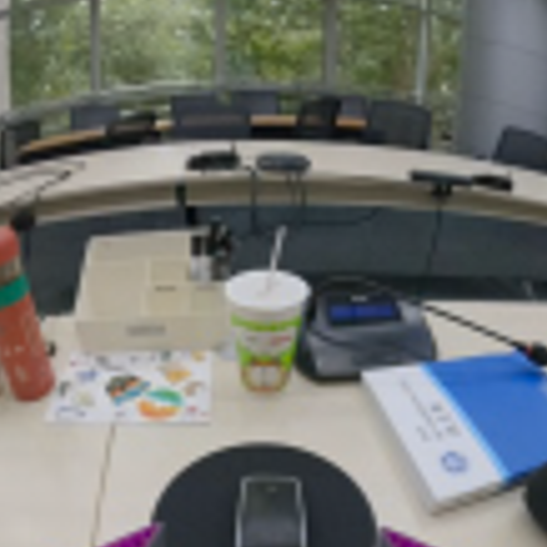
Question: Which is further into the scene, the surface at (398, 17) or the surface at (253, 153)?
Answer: The surface at (398, 17), I'd say.

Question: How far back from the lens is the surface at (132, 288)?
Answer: Close to 2.0 feet.

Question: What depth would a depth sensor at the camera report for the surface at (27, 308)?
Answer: Maybe 1.5 feet.

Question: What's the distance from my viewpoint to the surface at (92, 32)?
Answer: The depth is 13.4 feet.

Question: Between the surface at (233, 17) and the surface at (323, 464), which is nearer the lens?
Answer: The closer one is the surface at (323, 464).

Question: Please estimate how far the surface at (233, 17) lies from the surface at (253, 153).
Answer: ~10.9 feet

